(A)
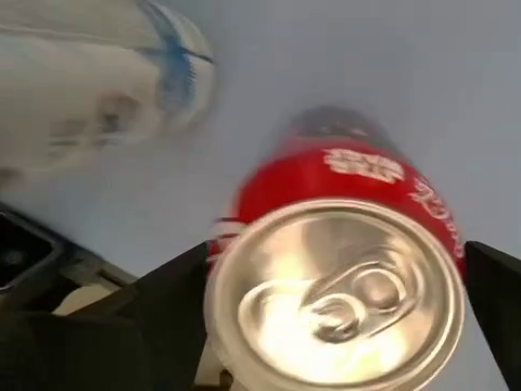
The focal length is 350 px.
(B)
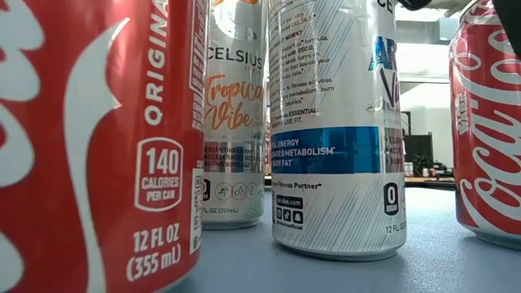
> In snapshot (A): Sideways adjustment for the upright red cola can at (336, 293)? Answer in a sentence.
Centering the tool tip on the upright red cola can at (336, 293) calls for a sideways translation of 0.005 meters to the left.
